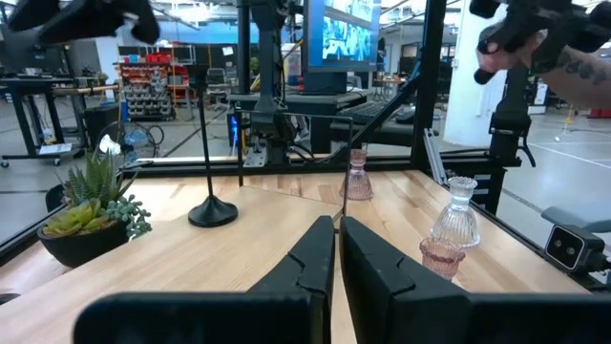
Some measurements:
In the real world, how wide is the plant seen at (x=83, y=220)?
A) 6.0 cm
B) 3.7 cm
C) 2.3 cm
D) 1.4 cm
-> B
